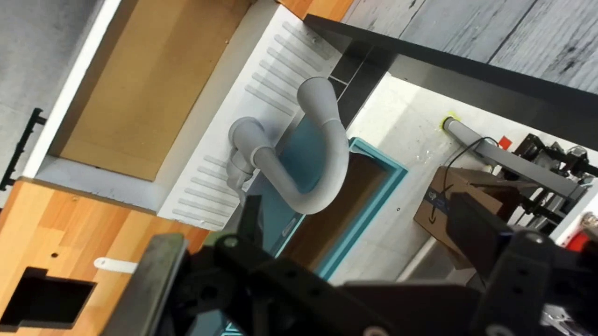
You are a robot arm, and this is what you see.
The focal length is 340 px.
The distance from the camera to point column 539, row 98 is 20.6cm.
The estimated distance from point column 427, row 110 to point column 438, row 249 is 92.3cm.
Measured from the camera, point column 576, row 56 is 20.1cm away.
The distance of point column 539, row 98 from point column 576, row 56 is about 3.1cm.
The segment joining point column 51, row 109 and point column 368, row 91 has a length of 36.0cm.
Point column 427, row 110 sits 141.1cm from the camera.
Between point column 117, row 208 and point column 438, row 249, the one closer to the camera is point column 117, row 208.
